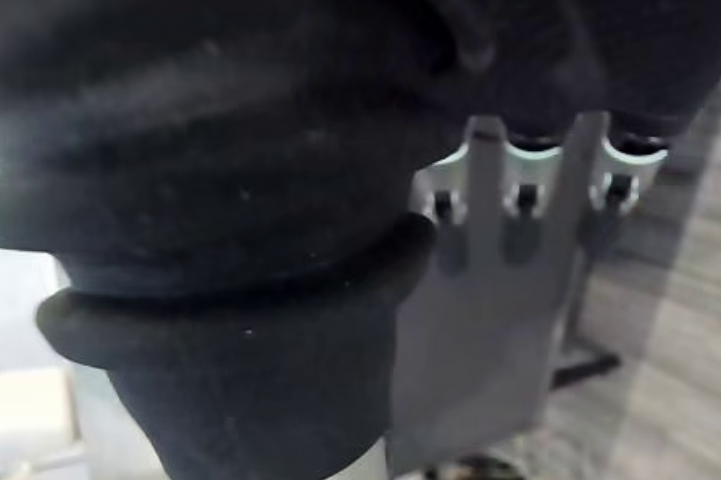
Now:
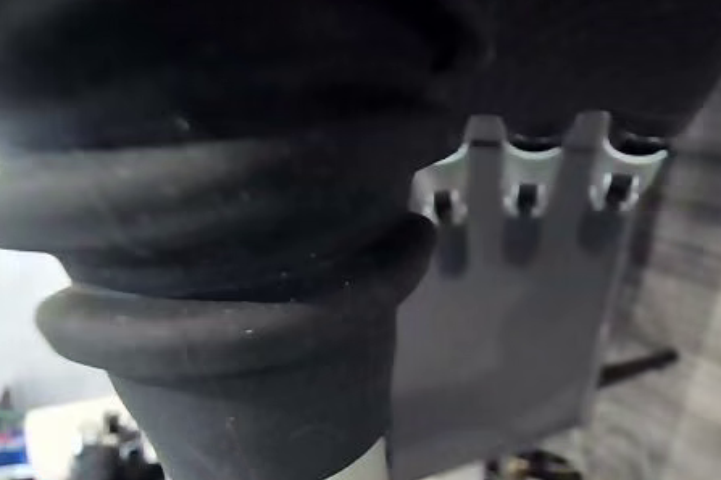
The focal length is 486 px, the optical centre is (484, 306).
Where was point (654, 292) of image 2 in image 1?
[599, 299]
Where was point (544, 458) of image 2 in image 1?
[488, 464]
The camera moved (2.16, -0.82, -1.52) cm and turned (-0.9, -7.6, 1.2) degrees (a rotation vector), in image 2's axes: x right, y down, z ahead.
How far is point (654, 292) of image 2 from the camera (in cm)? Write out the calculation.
Same point in image 1: (599, 299)
Lens distortion: small
Corrected for the turn = (599, 299) rotated by (0.9, 7.6, -1.2) degrees = (670, 288)
Parallax in x = 670 − 654 = 16 px
Pixels from centre = 670 − 484 = 186 px
Depth = (focal length × move right − pixels from centre × move ahead) ÷ parallax = (486 × 2.16 − 186 × (-1.52)) ÷ 16 = (1049.76 − (-282.72)) ÷ 16 = 1332.48 ÷ 16 = 83.3 cm
